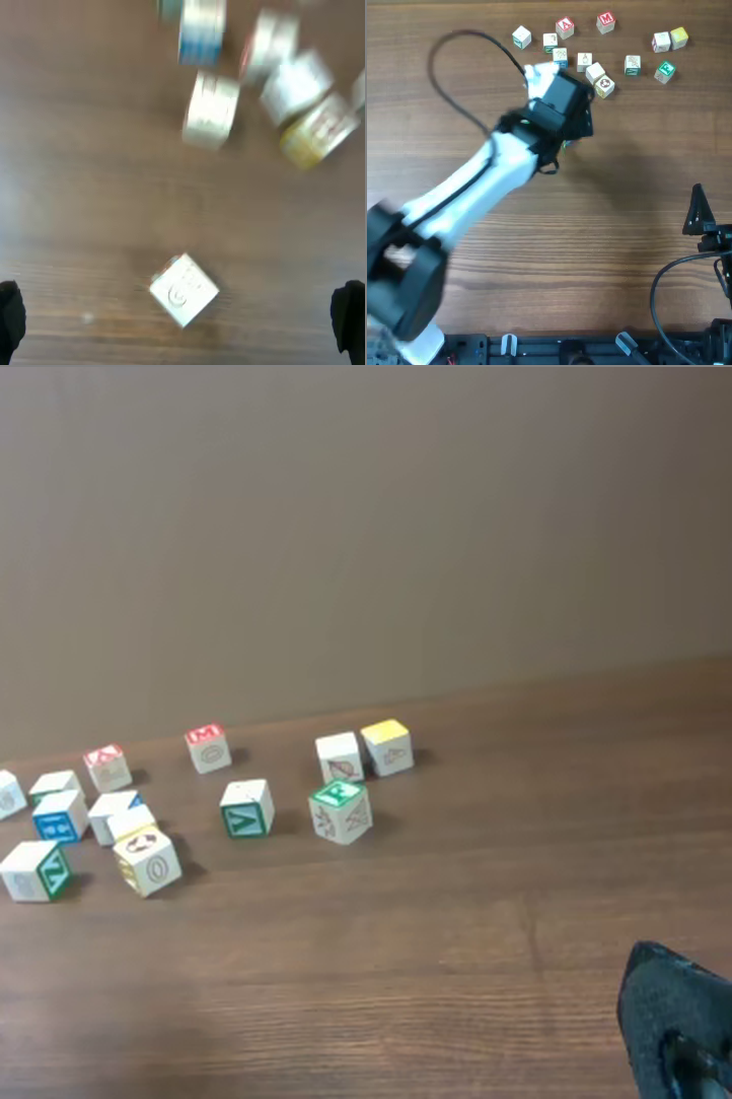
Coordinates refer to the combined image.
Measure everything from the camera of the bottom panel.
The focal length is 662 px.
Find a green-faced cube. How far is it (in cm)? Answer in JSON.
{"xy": [39, 870], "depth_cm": 43.7}
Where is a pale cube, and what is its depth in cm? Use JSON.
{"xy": [147, 857], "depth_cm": 41.9}
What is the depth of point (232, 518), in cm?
56.2
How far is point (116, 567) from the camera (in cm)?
59.0
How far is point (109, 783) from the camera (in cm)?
57.3
